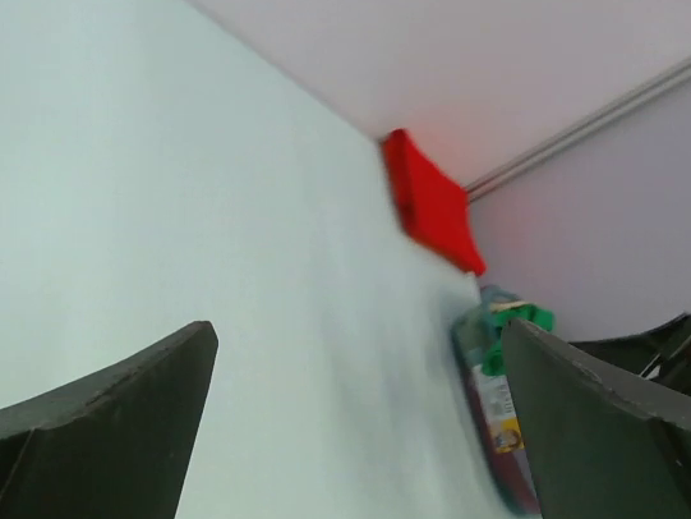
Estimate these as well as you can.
[INFO] the spot at pixel <569, 283> compared to the spot at pixel <447, 505>, nearer: the spot at pixel <447, 505>
[INFO] true distance the spot at pixel <419, 463> to the spot at pixel <91, 237>: 0.418 m
[INFO] the spot at pixel <381, 41> vs the spot at pixel <153, 352> farther: the spot at pixel <381, 41>
[INFO] camera depth of the spot at pixel <494, 299>: 0.816 m
[INFO] the spot at pixel <419, 463> observed depth: 0.566 m
